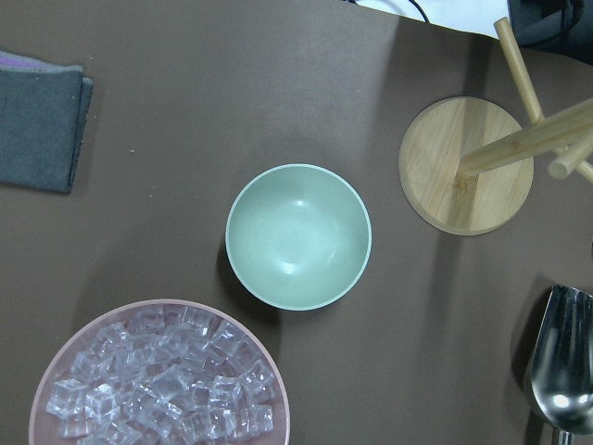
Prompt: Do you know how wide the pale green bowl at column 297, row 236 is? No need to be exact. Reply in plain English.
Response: 13 centimetres or so.

